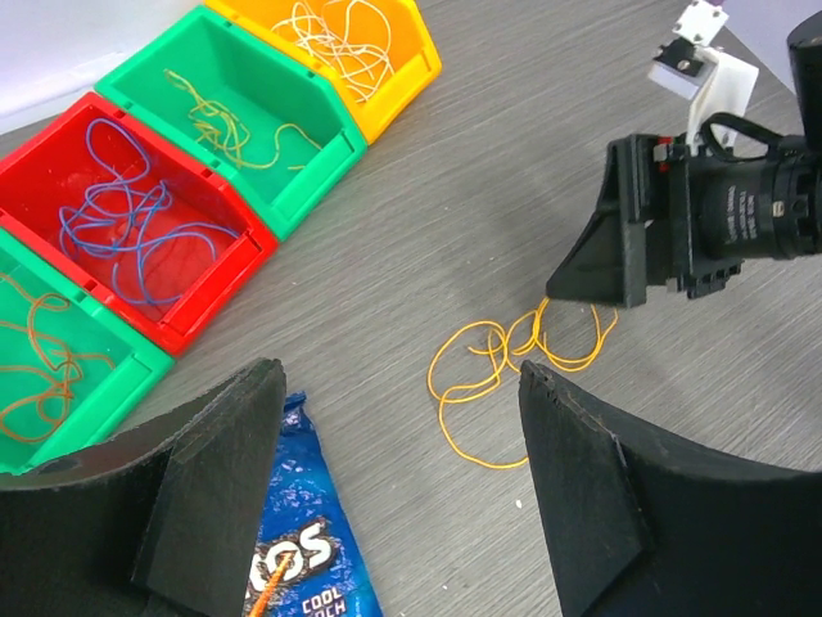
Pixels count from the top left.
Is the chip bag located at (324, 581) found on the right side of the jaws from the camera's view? No.
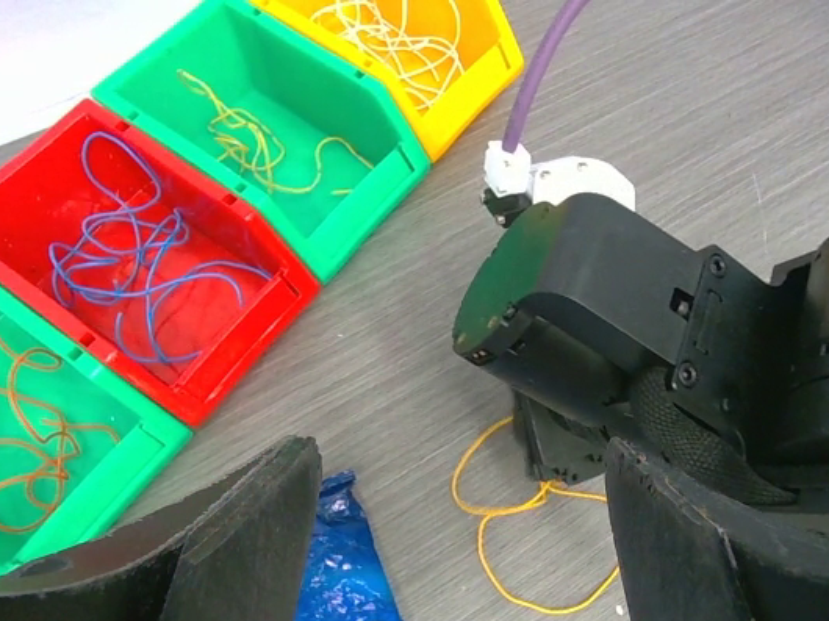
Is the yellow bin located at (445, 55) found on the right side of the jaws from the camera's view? No.
